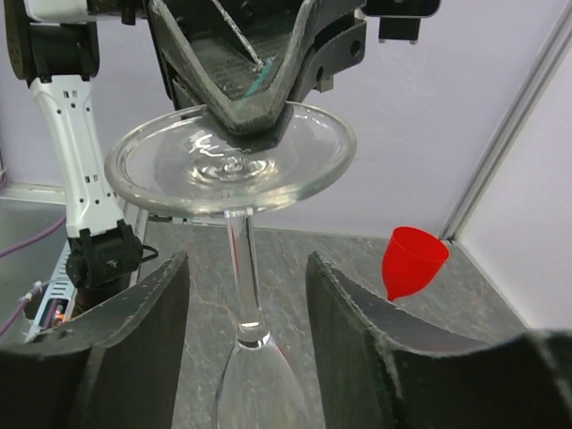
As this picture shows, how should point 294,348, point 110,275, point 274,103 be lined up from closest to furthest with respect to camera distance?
point 274,103
point 110,275
point 294,348

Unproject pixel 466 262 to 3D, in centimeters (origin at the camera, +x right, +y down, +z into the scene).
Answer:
(39.4, 10.5, 92.6)

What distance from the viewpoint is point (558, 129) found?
2.610ft

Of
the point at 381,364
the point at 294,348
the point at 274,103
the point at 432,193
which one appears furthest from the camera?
the point at 432,193

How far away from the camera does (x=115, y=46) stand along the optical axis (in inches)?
26.15

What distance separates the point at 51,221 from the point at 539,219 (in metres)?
0.921

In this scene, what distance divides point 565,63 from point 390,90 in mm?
319

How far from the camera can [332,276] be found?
0.114 metres

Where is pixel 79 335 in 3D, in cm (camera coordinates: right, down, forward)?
(-3.8, 2.2, 7.1)

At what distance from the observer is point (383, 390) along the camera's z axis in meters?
0.064

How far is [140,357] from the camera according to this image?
0.262ft

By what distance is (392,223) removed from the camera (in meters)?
1.002

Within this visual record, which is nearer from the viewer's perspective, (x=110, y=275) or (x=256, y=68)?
(x=256, y=68)

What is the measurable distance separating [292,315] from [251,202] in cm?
59.2

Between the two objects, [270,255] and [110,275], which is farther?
[270,255]

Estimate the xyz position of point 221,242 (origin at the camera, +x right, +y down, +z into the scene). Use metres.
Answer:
(-0.125, 0.054, 0.774)

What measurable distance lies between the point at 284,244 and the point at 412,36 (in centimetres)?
60.6

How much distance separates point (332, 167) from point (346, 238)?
2.606ft

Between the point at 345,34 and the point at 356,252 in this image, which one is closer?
the point at 345,34

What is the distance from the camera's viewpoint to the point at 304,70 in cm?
16.3

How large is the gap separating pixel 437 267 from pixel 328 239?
0.984 ft

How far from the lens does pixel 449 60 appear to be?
0.791 meters

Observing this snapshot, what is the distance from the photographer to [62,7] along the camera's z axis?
0.363 meters
